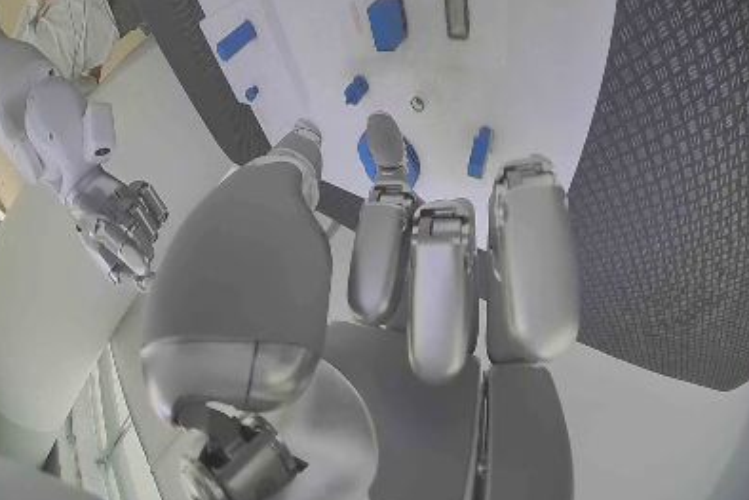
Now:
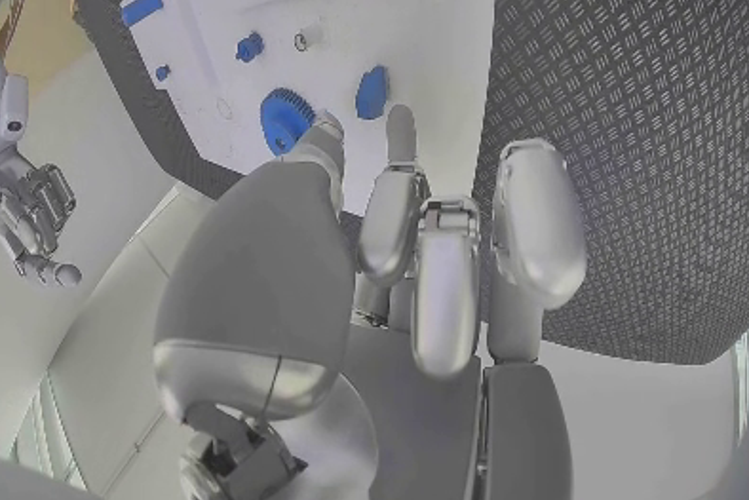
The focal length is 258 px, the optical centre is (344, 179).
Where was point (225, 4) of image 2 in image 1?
[332, 49]
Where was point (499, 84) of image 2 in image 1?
[587, 156]
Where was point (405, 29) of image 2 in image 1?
[518, 109]
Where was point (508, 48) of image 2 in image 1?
[599, 131]
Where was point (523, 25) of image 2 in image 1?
[615, 117]
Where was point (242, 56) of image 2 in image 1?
[351, 100]
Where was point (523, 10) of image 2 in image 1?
[617, 106]
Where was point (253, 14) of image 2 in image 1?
[363, 64]
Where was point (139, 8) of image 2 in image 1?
[232, 40]
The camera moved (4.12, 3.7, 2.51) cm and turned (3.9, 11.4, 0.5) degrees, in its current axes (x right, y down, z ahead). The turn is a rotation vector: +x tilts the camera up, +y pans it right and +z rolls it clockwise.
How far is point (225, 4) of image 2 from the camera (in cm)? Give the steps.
Match in image 1: (332, 49)
Lens distortion: too large to triangulate
Depth ≈ 16.5 cm
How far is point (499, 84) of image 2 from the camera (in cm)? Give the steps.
Match in image 1: (587, 156)
Lens distortion: too large to triangulate
Depth ≈ 11.8 cm
